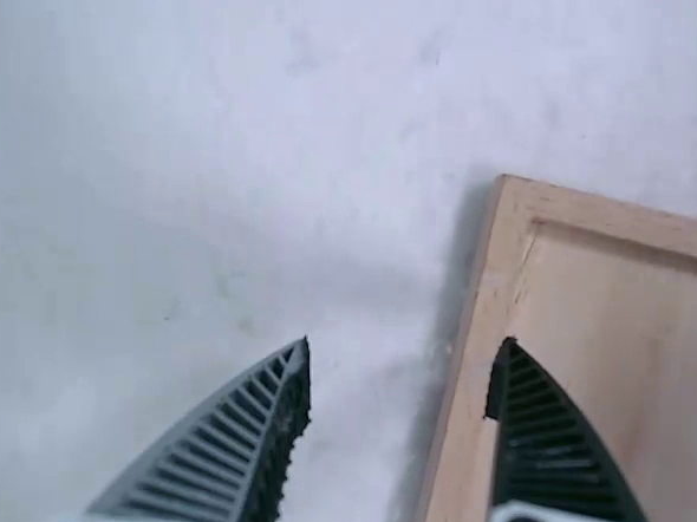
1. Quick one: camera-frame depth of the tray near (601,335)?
14.8 centimeters from the camera.
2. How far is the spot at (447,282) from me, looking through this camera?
The camera is 14.7 centimeters from the spot at (447,282).
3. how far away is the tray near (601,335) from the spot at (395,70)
approx 9.2 centimeters
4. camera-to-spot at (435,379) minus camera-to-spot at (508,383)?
Something like 4.1 centimeters.
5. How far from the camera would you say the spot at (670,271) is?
Somewhere near 14.7 centimeters.
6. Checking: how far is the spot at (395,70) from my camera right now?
14.4 centimeters from the camera.
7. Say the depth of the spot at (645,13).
About 14.5 centimeters from the camera.
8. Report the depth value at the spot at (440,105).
The depth is 14.4 centimeters.
